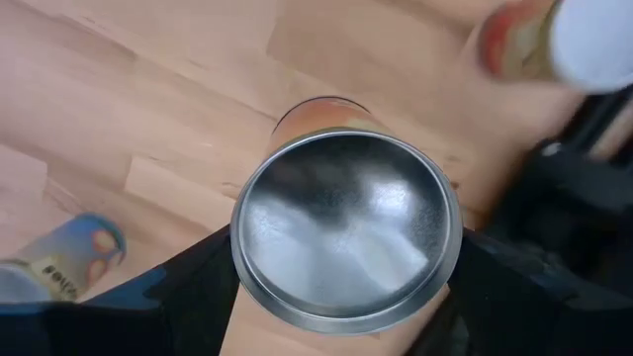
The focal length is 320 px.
Am I right that the can is wider than 5.1 inches? True or false?
False.
Tell me how far into the scene the can sits, measured from the camera. (in inches) Round it. Just the number.
4
